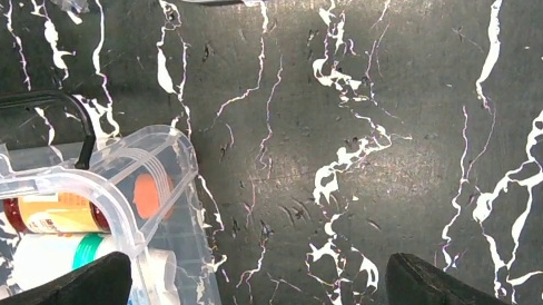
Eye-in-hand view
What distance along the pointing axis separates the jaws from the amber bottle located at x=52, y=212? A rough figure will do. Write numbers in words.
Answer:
nine centimetres
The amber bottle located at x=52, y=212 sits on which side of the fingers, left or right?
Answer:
left
